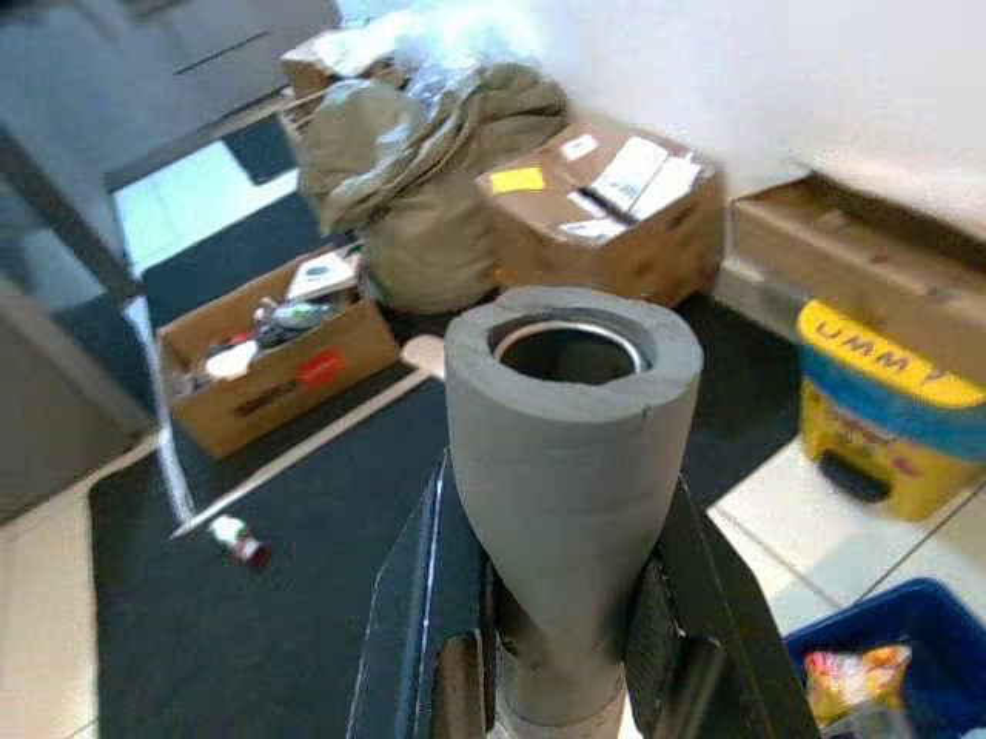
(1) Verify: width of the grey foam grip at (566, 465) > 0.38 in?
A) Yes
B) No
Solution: A)
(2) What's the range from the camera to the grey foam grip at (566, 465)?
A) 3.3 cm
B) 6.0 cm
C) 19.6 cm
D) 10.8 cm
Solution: B)
